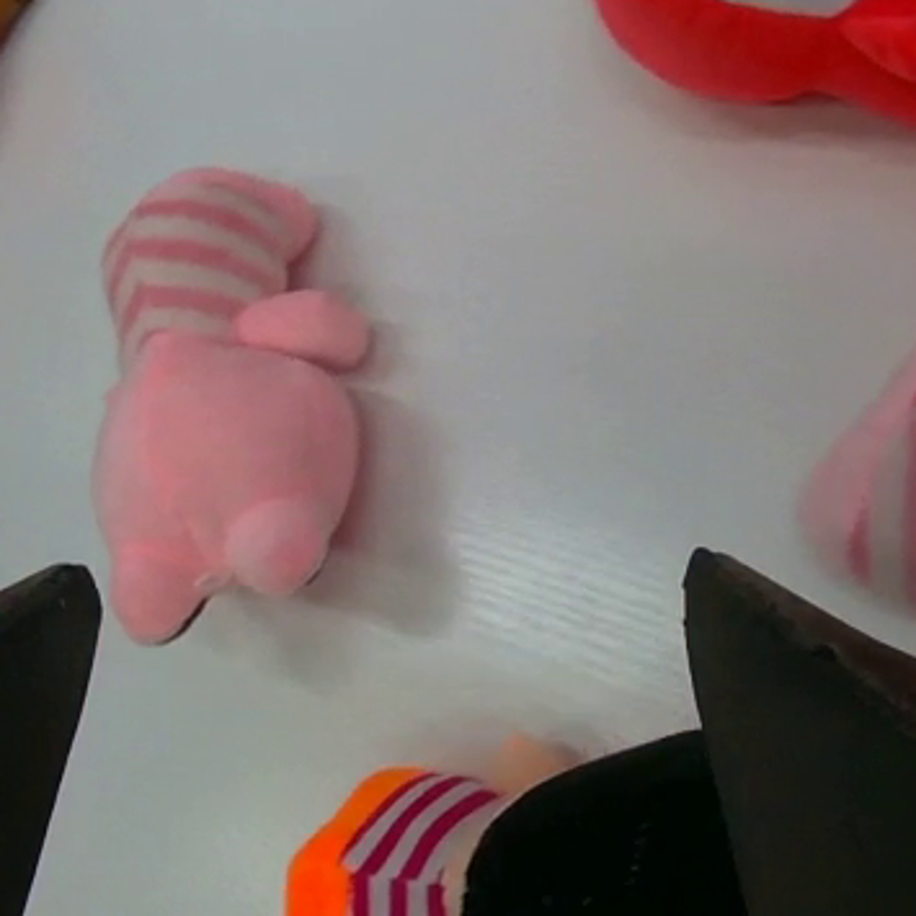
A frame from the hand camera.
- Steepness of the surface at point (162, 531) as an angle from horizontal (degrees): 30°
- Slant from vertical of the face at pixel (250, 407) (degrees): 52°
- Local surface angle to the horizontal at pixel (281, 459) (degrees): 48°
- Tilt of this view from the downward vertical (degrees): 30°
